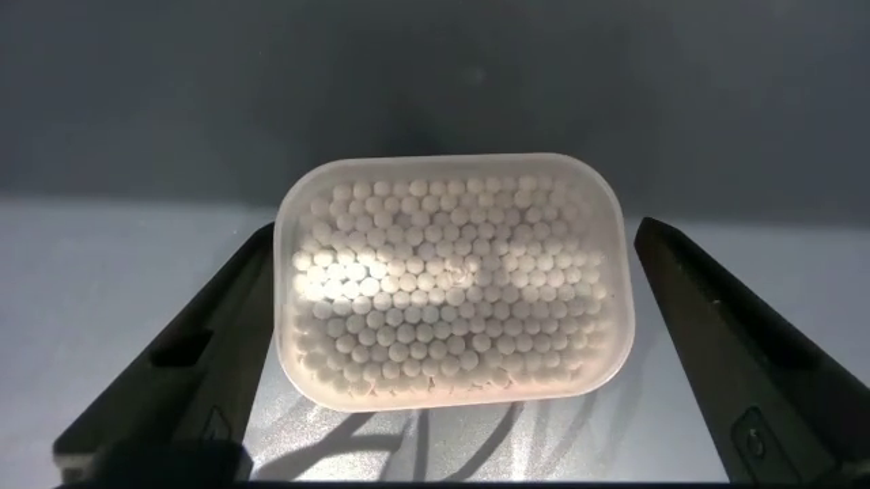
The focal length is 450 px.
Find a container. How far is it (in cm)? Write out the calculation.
Pixel: (454, 303)
Edge pixels: (274, 288), (629, 274)
Size in pixels = √((629 - 274)² + (288 - 274)²) = 355 px
Real size ≈ 8.7 cm
Distance = focal length × real size / size in pixels = 450 × 8.7 / 355 = 11.0 cm
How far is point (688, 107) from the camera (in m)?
0.218
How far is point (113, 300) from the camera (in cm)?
18.1
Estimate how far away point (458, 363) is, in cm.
10.8
